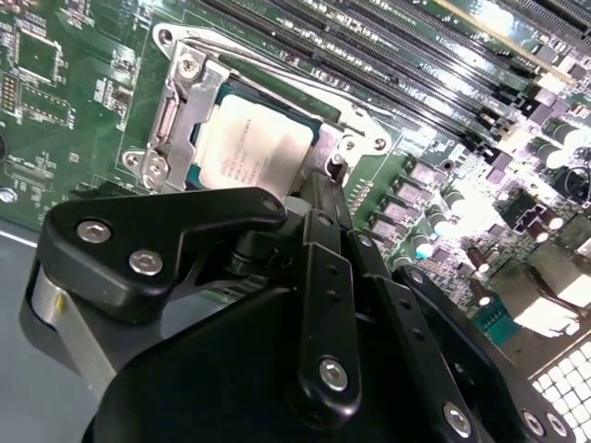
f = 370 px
(1) Is the spot at x=221, y=185 nearer to the point the photo was taken from than the spot at x=455, y=325? Answer yes or no.
Solution: No.
(2) Camera-to-cpu at x=254, y=149 range, in cm?
Solution: Approximately 15.1 centimeters.
(3) Which has more distance from the camera: the spot at x=473, y=319 or the motherboard at x=56, y=110?
Solution: The spot at x=473, y=319.
(4) Which of these two is further from the camera: the spot at x=144, y=290, the spot at x=219, y=185?
Solution: The spot at x=219, y=185.
(5) How far apart, point to point, are the motherboard at x=56, y=110 and the cpu at x=254, y=149, in cm?
Solution: Approximately 8.7 centimeters.
(6) Tell me the distance from the viewpoint to the spot at x=18, y=100. Report lengths in cm.
Solution: Approximately 15.3 centimeters.
